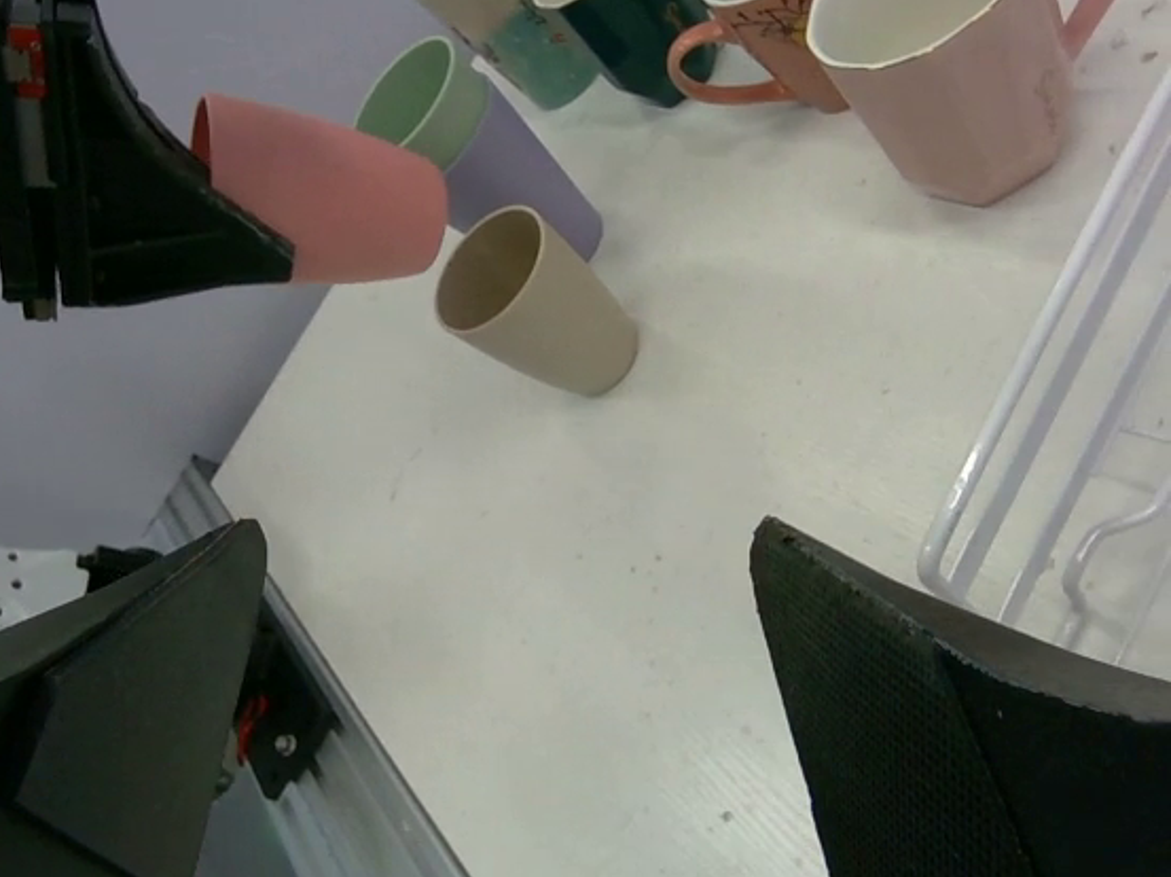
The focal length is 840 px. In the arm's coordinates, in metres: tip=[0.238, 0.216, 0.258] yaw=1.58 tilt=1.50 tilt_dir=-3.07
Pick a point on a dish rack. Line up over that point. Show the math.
Dish rack: pixel (1051, 528)
Spot straight below the gripper: (947, 756)
Offset right in the picture ≈ 0.060 m
Offset up in the picture ≈ 0.069 m
Picture right, in the arm's axes = (cos(yaw), sin(yaw)) = (cos(1.58), sin(1.58)) = (-0.009, 1.000)
Picture up, in the arm's axes = (-sin(yaw), cos(yaw)) = (-1.000, -0.009)
Move = offset right × picture right + offset up × picture up = 0.060 × (-0.009, 1.000) + 0.069 × (-1.000, -0.009) = (-0.070, 0.059) m
Goal = tip + move = (0.238, 0.216) + (-0.070, 0.059) = (0.168, 0.275) m
Length of the move = √((-0.070)² + 0.059²) = 0.092 m
Lined up already (within 0.02 m)? 0.092 ≥ 0.02, so no
